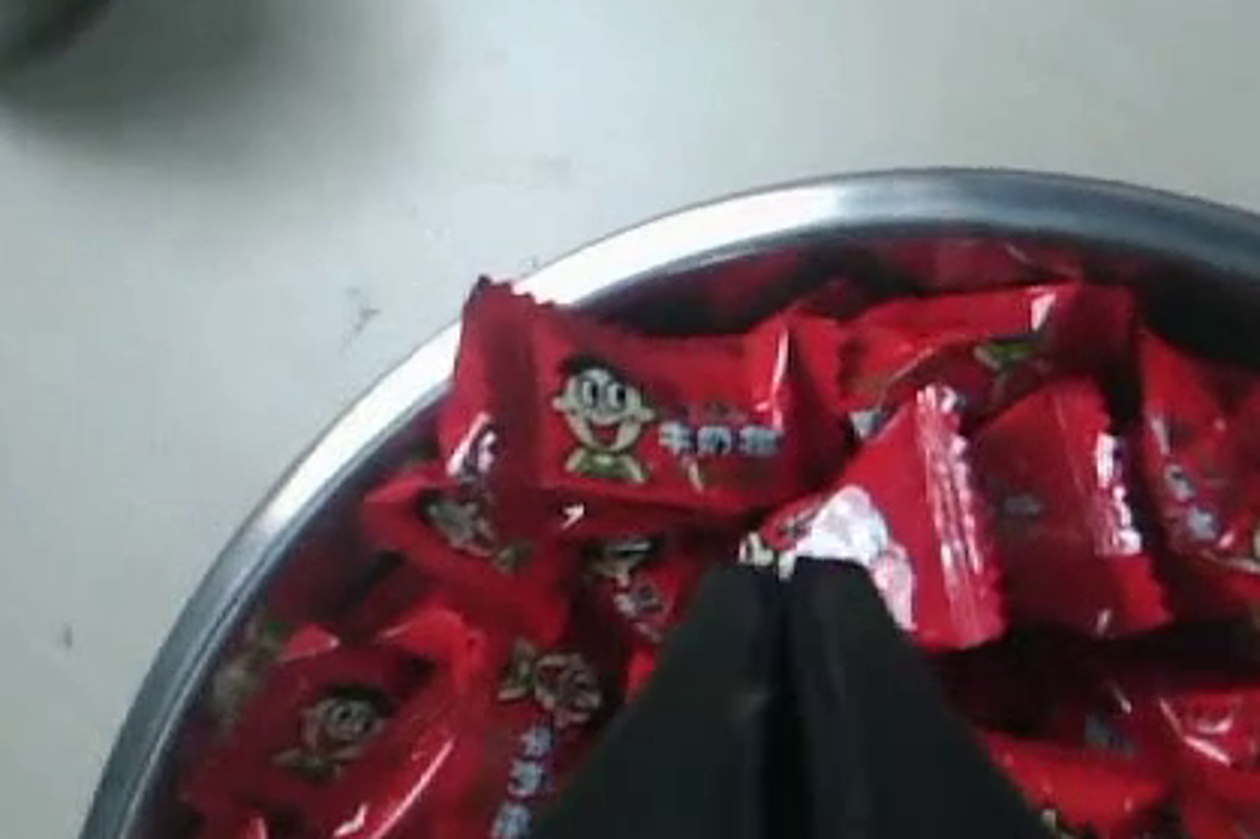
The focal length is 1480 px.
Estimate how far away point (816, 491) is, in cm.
17.6
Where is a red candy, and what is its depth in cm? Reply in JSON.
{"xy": [1054, 470], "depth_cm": 17.3}
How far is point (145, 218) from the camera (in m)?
0.270
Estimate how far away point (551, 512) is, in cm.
18.4
